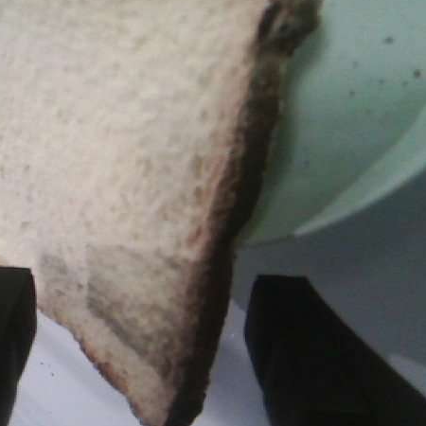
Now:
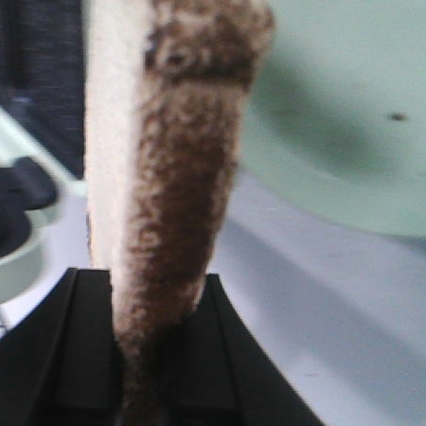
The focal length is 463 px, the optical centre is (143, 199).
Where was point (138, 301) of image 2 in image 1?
moved
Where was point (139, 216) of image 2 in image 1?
moved
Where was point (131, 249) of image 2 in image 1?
moved
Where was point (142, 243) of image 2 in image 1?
moved
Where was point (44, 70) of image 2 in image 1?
out of view
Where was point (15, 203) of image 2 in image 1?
out of view
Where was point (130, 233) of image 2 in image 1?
moved
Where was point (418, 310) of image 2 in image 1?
hidden
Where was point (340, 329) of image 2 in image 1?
hidden
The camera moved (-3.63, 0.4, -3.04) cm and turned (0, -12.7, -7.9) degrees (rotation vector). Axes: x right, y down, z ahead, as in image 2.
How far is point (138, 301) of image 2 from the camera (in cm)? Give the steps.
In image 1: it moved, so can't triangulate
Depth by eye ≈ 8.3 cm
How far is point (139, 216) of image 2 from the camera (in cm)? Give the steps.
In image 1: it moved, so can't triangulate
Depth by eye ≈ 7.2 cm
